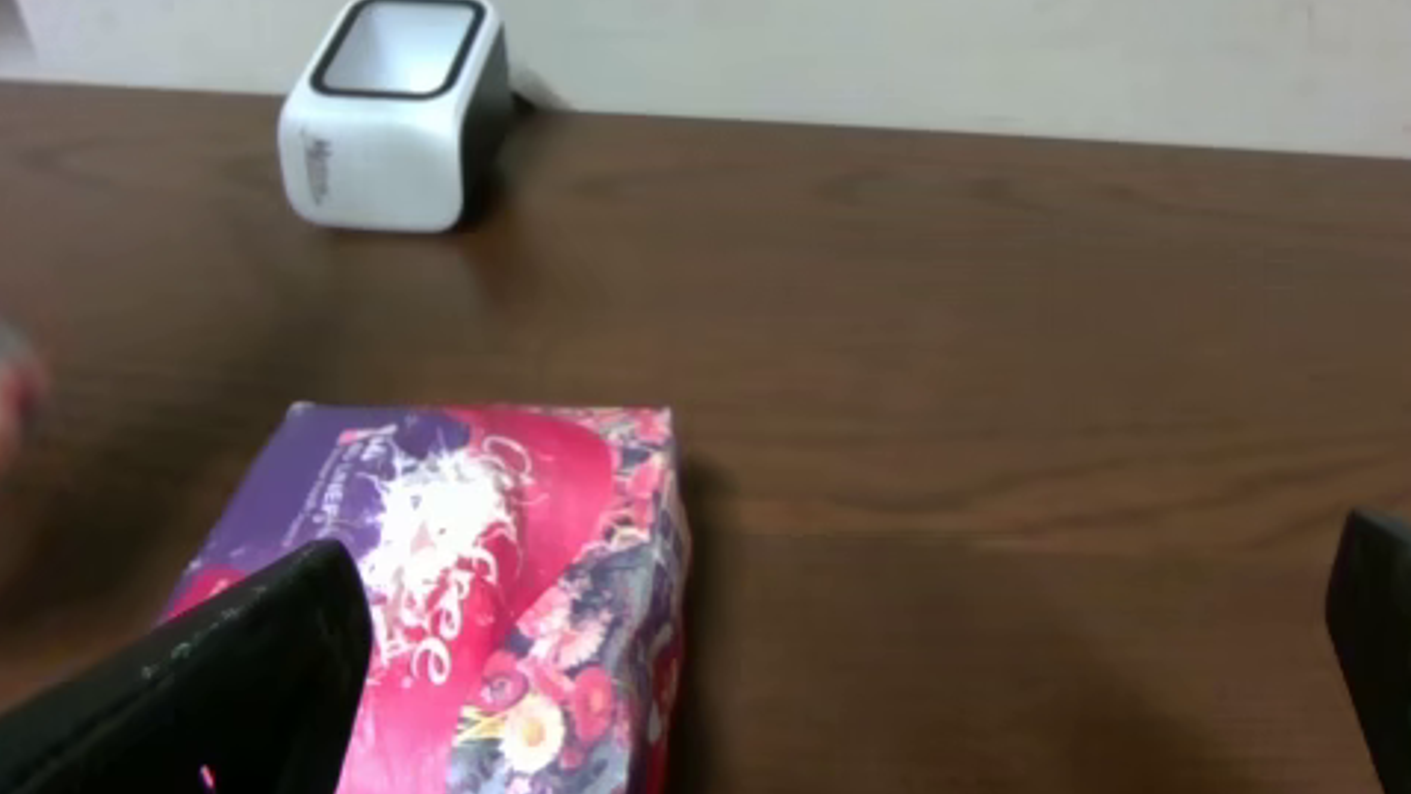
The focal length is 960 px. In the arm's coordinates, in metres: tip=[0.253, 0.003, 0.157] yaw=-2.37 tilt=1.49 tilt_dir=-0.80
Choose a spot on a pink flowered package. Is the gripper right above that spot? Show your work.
Pink flowered package: at (503, 515)
Spot straight below the gripper: below the picture
Error right in the picture ≈ -0.077 m
Error up in the picture ≈ 0.110 m
Picture right, in the arm's axes = (cos(yaw), sin(yaw)) = (cos(-2.37), sin(-2.37)) = (-0.717, -0.697)
Picture up, in the arm's axes = (-sin(yaw), cos(yaw)) = (0.697, -0.717)
Move = error right × picture right + error up × picture up = -0.077 × (-0.717, -0.697) + 0.110 × (0.697, -0.717) = (0.132, -0.025) m
Target = tip + move = (0.253, 0.003) + (0.132, -0.025) = (0.385, -0.022) m
Distance to move = √(0.132² + (-0.025)²) = 0.134 m
Lined up (within 0.02 m)? 0.134 ≥ 0.02, so no
